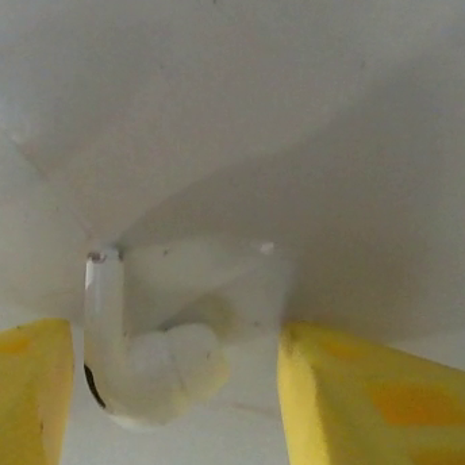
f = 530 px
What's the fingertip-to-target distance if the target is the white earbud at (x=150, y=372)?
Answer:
8 mm from the fingertips.
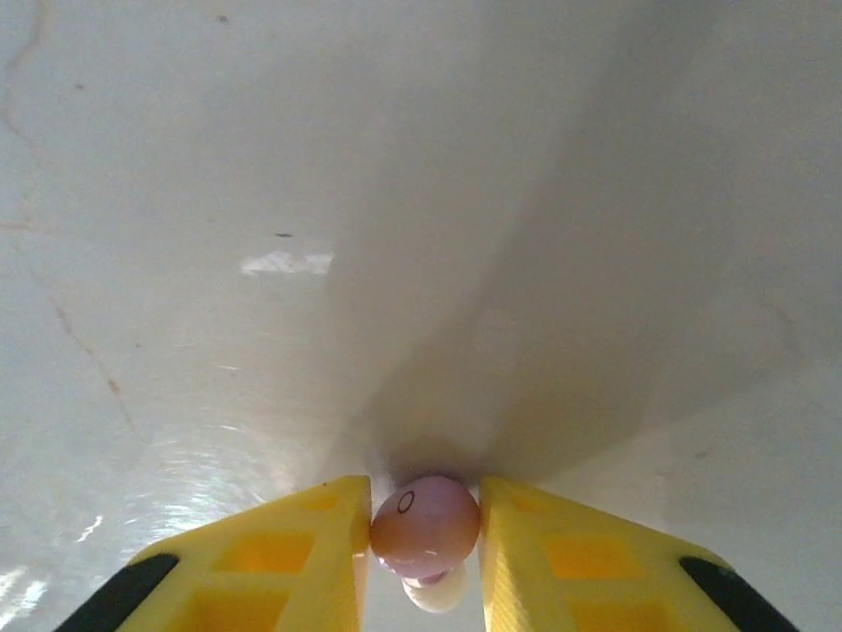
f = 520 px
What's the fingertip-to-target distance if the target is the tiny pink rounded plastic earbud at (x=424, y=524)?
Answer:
9 mm from the fingertips.
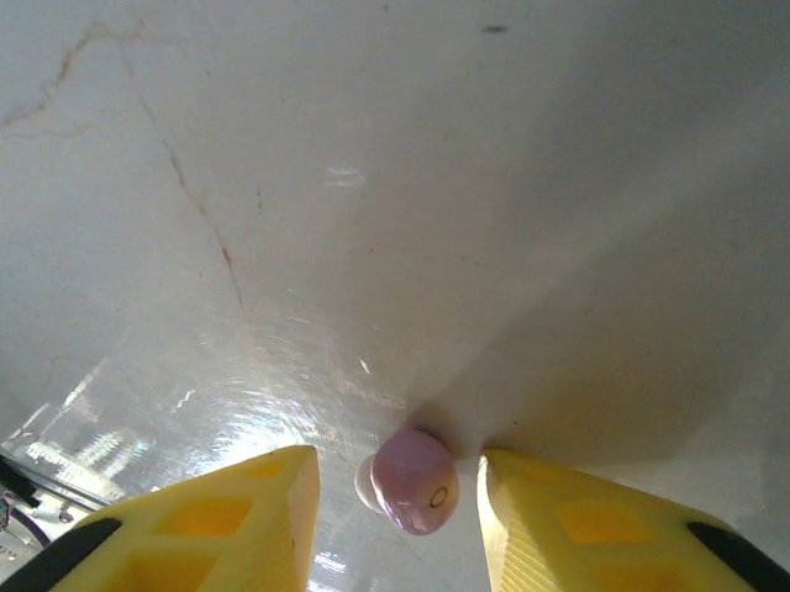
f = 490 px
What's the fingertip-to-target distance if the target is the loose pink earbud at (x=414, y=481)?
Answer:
8 mm from the fingertips.
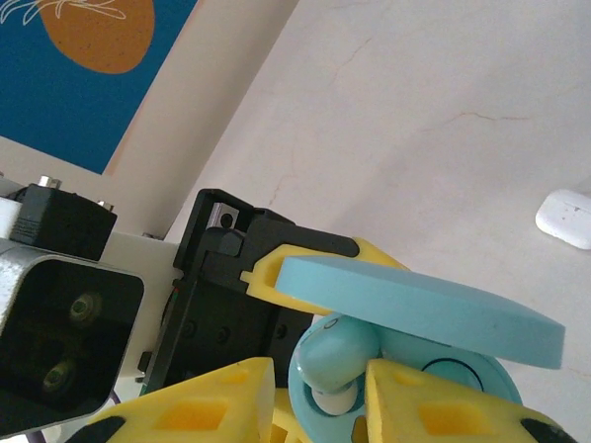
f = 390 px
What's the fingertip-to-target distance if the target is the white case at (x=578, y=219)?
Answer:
345 mm from the fingertips.
